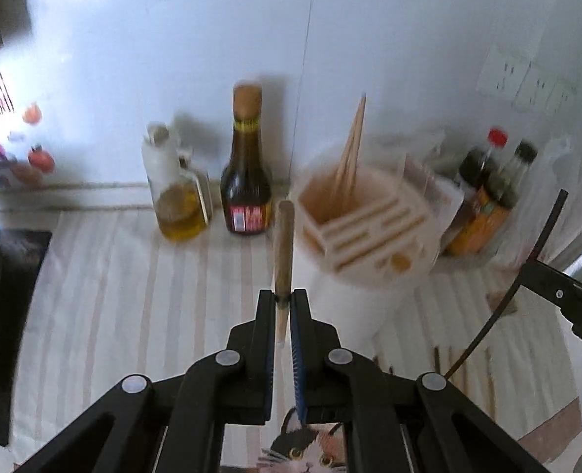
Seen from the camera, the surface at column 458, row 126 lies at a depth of 40 cm.
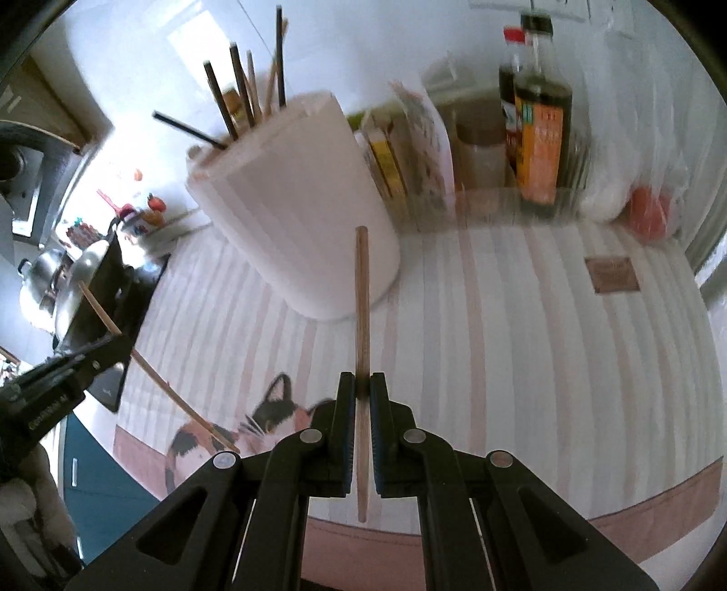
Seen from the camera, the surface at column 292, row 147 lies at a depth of 15 cm.
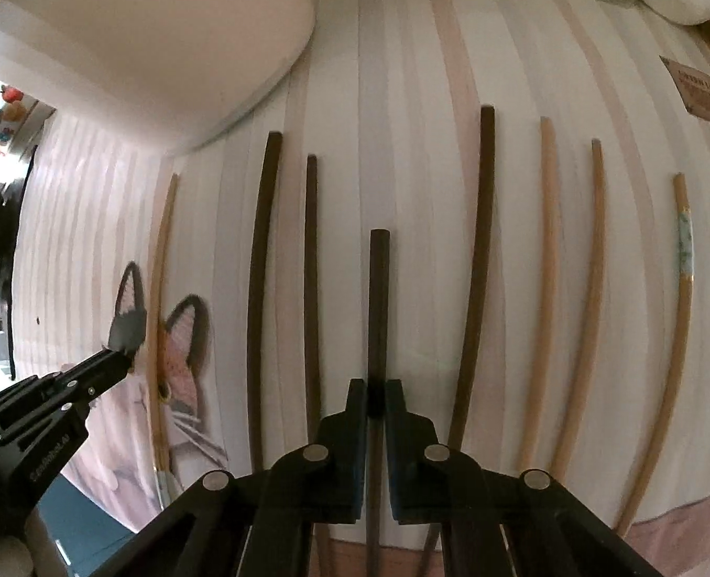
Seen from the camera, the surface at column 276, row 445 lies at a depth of 14 cm.
